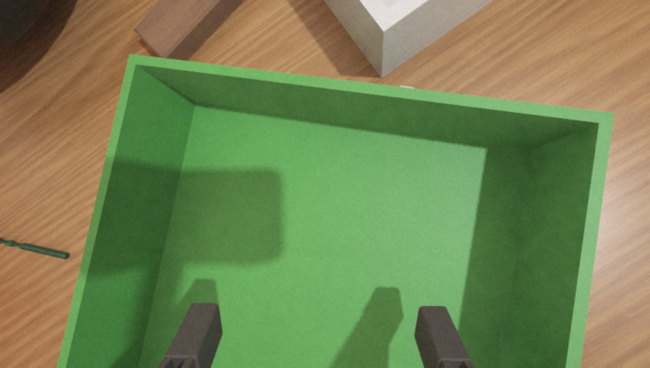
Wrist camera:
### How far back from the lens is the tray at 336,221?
about 14.5 centimetres

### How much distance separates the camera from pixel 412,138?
about 14.4 centimetres

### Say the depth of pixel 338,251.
about 14.4 centimetres

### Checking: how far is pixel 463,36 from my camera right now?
about 14.7 centimetres

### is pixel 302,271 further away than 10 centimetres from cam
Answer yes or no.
yes

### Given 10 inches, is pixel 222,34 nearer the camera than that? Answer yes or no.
yes

